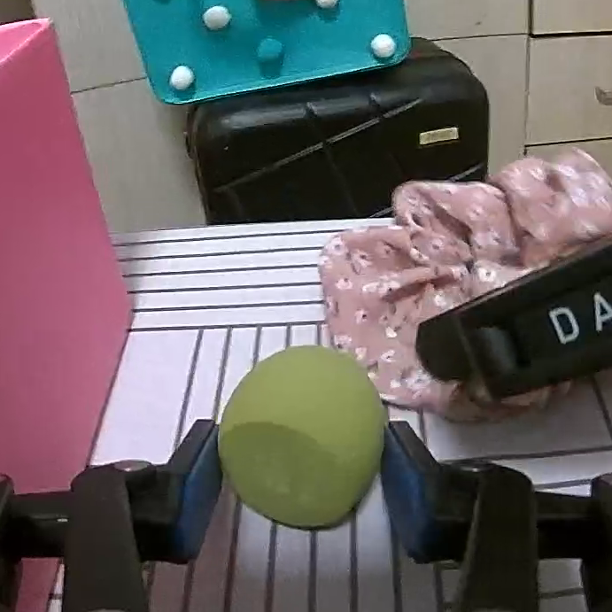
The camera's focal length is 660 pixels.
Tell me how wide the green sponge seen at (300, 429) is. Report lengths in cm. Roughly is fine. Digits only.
4

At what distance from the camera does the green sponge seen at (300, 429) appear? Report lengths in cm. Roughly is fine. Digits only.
14

